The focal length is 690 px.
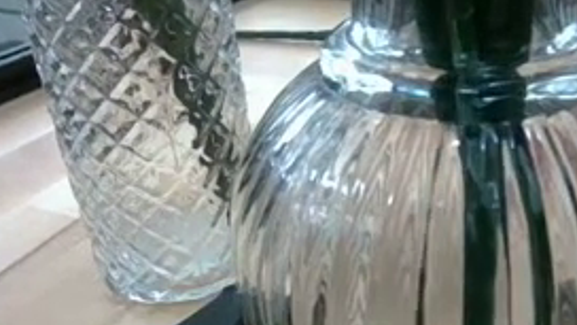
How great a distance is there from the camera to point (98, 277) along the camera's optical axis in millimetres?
233

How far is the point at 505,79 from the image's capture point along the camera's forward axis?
73mm

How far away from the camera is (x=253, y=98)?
0.359 meters

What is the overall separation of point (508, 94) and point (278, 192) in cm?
2.9

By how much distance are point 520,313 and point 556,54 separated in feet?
0.096

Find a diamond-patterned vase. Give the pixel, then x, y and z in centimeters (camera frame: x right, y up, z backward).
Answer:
(128,86), at (-4.1, 2.0, -19.0)

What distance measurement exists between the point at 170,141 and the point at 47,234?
0.088 meters

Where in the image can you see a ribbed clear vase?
[469,298]

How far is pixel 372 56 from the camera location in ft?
0.259

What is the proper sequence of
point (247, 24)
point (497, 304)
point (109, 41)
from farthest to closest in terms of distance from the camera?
1. point (247, 24)
2. point (109, 41)
3. point (497, 304)

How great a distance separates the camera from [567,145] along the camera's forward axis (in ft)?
0.237

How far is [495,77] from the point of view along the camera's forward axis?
0.074 meters

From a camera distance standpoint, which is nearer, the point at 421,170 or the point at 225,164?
the point at 421,170

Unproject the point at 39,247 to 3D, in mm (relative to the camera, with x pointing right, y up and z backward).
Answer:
(-85, -30, -253)

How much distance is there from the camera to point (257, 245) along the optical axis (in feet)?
0.281

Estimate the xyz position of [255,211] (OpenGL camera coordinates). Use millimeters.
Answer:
(-4, -6, -86)

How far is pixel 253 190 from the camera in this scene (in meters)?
0.088

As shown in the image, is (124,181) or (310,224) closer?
(310,224)
